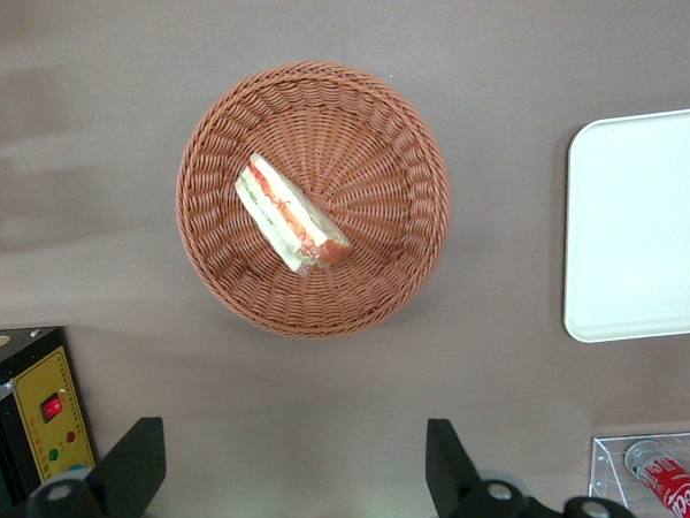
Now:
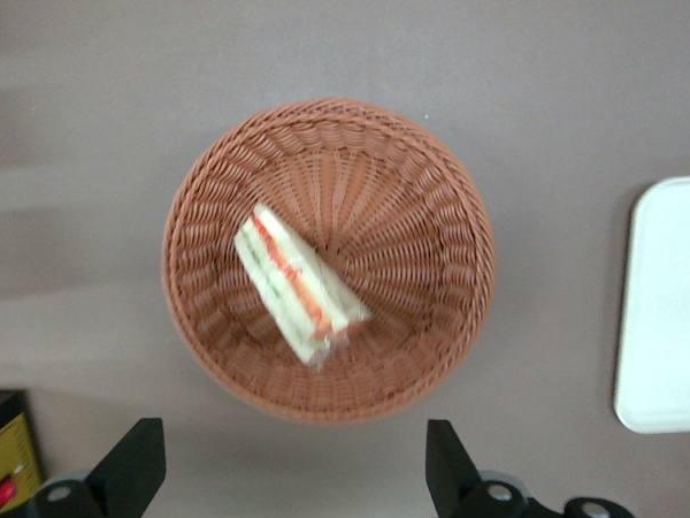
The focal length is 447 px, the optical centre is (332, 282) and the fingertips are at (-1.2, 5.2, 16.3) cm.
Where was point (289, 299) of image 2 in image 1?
[280, 225]
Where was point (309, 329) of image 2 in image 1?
[296, 245]
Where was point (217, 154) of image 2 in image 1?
[218, 112]
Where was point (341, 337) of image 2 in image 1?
[322, 251]
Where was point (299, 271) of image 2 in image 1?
[288, 202]
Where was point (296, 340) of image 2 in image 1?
[285, 254]
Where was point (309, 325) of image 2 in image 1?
[296, 241]
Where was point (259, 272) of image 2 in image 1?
[256, 207]
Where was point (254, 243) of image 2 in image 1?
[251, 185]
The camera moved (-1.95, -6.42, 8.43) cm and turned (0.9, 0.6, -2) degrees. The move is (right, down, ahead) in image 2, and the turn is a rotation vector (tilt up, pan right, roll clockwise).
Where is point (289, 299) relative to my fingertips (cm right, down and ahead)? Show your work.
In image 1: (280, 225)
Lens distortion: small
With the camera's turn undone = (280, 225) rotated by (-0.9, -0.6, 2) degrees = (277, 230)
Disparity in y = 230 - 299 = -69 px
Pixels from centre = 230 - 282 = -52 px
Depth = (focal length · move down - pixels from centre · move ahead) / disparity = (447 · (-6.42) - (-52) · 8.43) / (-69) = (-2869.74 - (-438.36)) / (-69) = -2431.38 / (-69) = 35.2 cm
Right of the camera = (x - centre x) · depth / focal length = (289 - 332) · 35.2 / 447 = -3.4 cm
Down from the camera = (y - centre y) · depth / focal length = (299 - 282) · 35.2 / 447 = 1.3 cm
Offset = (right, down, depth) - fingertips = (-3.4, 1.3, 35.2) - (-1.2, 5.2, 16.3) = (-2.2, -3.9, 18.9) cm
Between the fingers? no
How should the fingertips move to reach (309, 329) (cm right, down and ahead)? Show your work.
In image 1: (296, 245)
Lens distortion: small
With the camera's turn undone = (296, 245) rotated by (-0.9, -0.6, 2) degrees = (293, 251)
Disparity in y = 251 - 329 = -78 px
Pixels from centre = 251 - 282 = -31 px
Depth = (focal length · move down - pixels from centre · move ahead) / disparity = (447 · (-6.42) - (-31) · 8.43) / (-78) = (-2869.74 - (-261.33)) / (-78) = -2608.41 / (-78) = 33.4 cm
Right of the camera = (x - centre x) · depth / focal length = (309 - 332) · 33.4 / 447 = -1.7 cm
Down from the camera = (y - centre y) · depth / focal length = (329 - 282) · 33.4 / 447 = 3.5 cm
Offset = (right, down, depth) - fingertips = (-1.7, 3.5, 33.4) - (-1.2, 5.2, 16.3) = (-0.5, -1.7, 17.1) cm
Between the fingers? no
